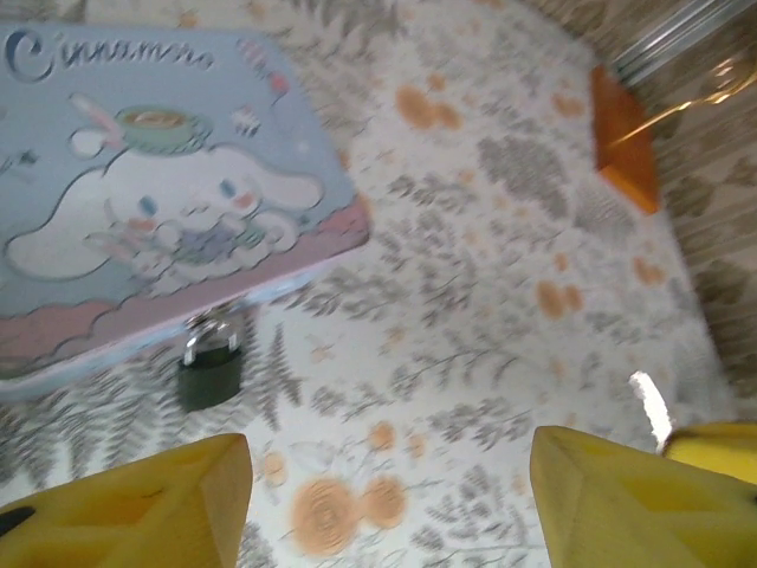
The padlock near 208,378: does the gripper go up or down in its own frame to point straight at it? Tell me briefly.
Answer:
Move down.
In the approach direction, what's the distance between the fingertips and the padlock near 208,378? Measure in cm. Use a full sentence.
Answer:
Along where the gripper points, the separation between its tips and the padlock near 208,378 is 10.8 cm.
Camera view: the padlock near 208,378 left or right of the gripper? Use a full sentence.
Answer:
Relative to my fingers, the padlock near 208,378 is on my left.
